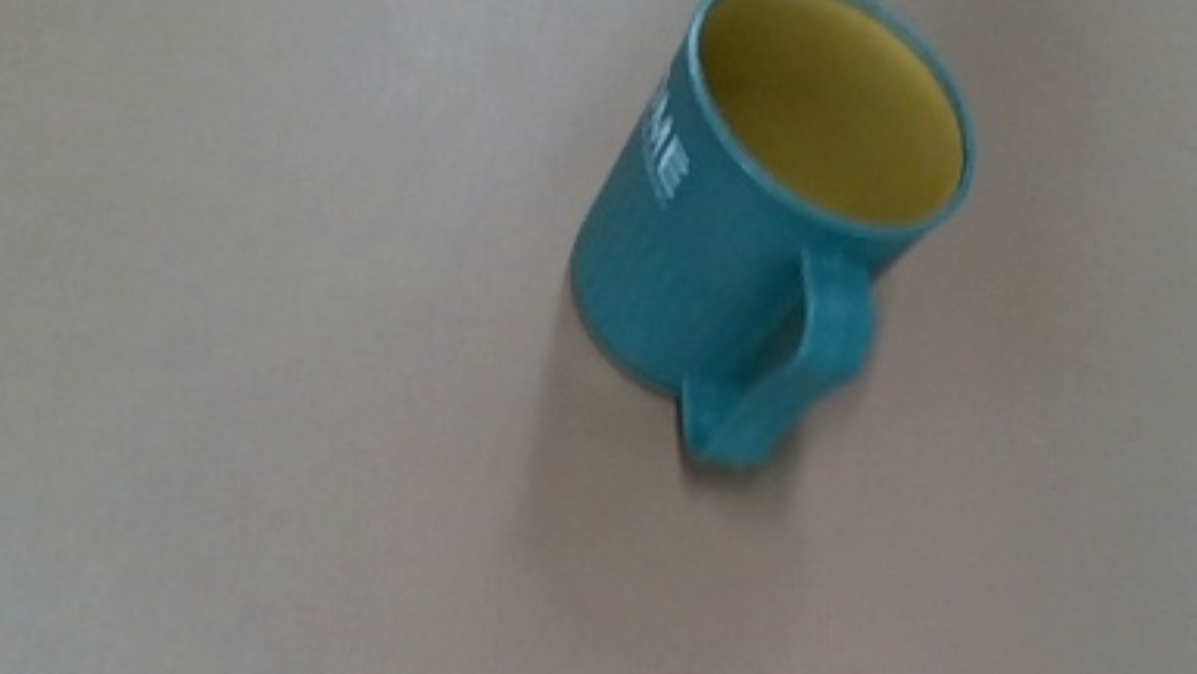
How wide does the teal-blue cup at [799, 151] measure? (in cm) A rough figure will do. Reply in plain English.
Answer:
A gripper closing on the teal-blue cup at [799, 151] needs an opening of about 7 centimetres.
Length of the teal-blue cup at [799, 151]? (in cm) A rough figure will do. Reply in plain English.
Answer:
The overall length of the teal-blue cup at [799, 151] works out to 12 centimetres.
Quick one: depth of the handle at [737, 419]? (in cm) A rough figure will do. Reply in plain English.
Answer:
Relative to the camera, the handle at [737, 419] sits at a depth of 32 centimetres.
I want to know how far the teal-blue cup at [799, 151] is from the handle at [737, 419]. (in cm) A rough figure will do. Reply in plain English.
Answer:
Between the teal-blue cup at [799, 151] and the handle at [737, 419], the distance is 8 centimetres.
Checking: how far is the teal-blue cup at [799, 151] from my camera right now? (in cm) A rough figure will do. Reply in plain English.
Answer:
The teal-blue cup at [799, 151] sits 35 centimetres from the camera.
